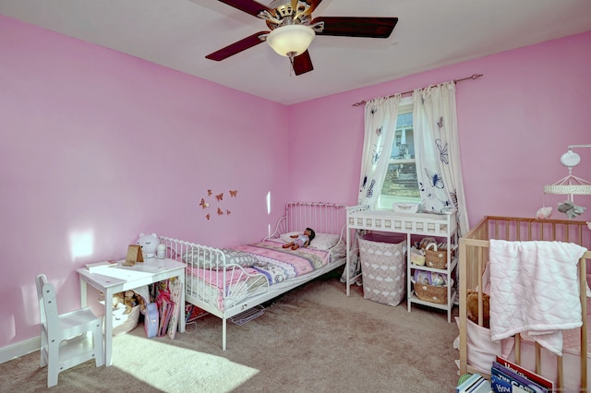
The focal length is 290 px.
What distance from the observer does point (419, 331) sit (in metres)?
2.51

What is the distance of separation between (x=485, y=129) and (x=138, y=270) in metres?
3.50

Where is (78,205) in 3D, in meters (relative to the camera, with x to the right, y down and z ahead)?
(-1.85, 0.08, 2.46)

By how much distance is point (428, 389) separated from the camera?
1792mm

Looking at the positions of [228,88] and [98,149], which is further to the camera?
[228,88]

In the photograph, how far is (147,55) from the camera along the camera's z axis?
276 cm

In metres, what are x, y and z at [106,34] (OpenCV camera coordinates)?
(-1.55, -1.33, 2.36)

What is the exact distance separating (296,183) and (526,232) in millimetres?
2855

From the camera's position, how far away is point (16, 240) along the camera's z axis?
7.14 feet

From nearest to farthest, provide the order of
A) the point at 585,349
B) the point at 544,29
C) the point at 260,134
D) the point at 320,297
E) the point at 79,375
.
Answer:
the point at 585,349
the point at 79,375
the point at 544,29
the point at 320,297
the point at 260,134

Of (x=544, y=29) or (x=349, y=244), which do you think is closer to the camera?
(x=544, y=29)

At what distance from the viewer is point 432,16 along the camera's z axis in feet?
7.02

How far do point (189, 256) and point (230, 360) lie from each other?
1.06 m

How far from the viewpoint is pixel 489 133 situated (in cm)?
289

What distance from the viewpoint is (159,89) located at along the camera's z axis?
298cm

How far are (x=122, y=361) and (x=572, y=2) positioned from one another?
162 inches

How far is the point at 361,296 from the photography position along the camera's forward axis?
3.27 m

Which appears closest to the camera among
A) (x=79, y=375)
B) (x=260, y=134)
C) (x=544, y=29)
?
(x=79, y=375)

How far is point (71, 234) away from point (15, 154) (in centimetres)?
73

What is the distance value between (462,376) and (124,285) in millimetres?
2357

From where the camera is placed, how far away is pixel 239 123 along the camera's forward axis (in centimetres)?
380

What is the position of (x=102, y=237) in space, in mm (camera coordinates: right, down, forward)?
(-1739, 371, 2596)

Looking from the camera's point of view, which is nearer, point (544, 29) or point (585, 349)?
point (585, 349)
